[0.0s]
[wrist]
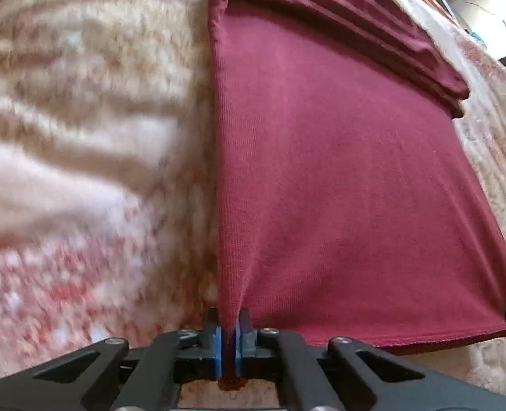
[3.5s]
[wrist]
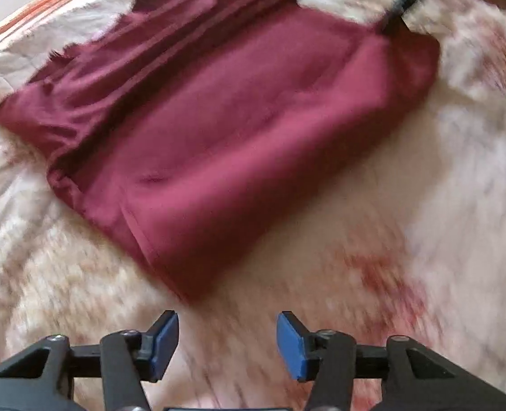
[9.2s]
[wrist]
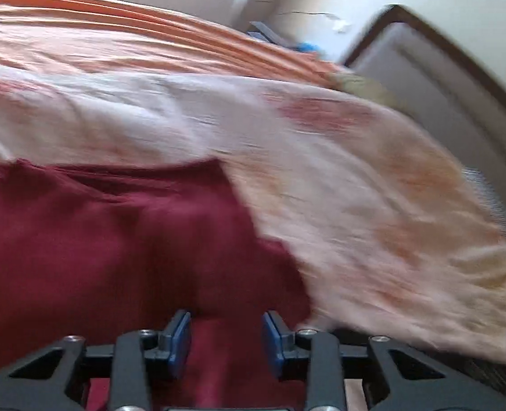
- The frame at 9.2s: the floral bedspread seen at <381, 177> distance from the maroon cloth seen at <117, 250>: 0.48 m
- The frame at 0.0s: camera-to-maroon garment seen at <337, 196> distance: 0.23 m
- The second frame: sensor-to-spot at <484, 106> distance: 0.29 m
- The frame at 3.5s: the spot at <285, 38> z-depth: 0.35 m
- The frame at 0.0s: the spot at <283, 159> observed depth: 0.22 m
